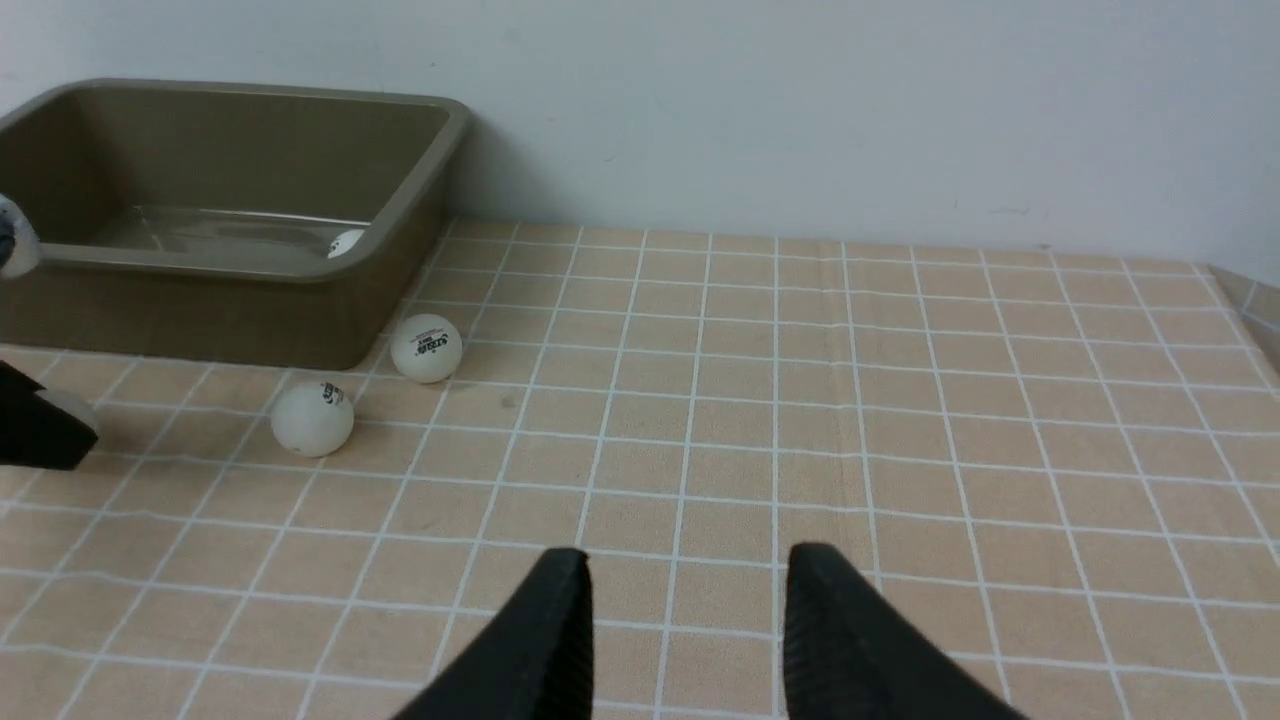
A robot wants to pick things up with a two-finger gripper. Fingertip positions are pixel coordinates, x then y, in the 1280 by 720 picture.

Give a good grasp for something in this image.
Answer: [[232, 460], [403, 427]]

